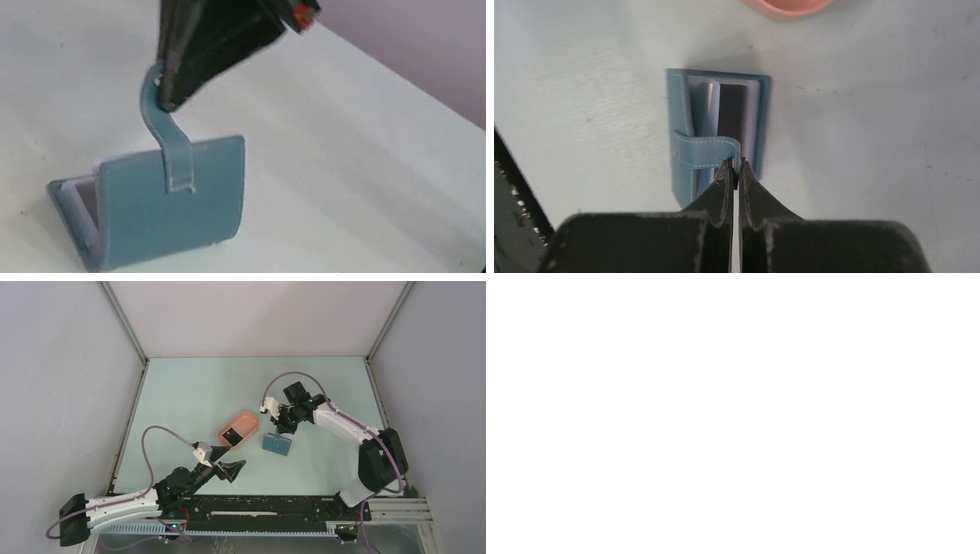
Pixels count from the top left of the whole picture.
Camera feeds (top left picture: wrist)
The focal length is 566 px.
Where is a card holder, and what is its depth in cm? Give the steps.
Location: (164, 199)
Endpoints: (88, 269), (203, 140)
Size in the image = √((203 - 88)² + (269 - 140)²) = 173 px
Real size ≈ 10.2 cm
Distance = focal length × real size / size in the image = 566 × 10.2 / 173 = 33.4 cm
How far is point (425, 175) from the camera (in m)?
0.537
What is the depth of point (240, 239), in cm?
40.2
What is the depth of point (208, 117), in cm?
49.4
